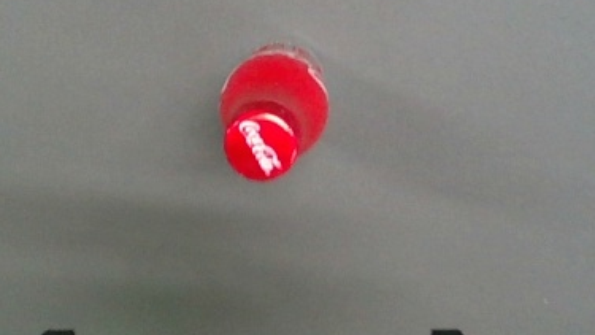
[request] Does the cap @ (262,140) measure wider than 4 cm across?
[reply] Nope
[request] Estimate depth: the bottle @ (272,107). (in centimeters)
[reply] About 21.6 cm
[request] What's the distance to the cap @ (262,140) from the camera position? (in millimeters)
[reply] About 207 mm
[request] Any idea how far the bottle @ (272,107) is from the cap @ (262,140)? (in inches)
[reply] About 0.6 in
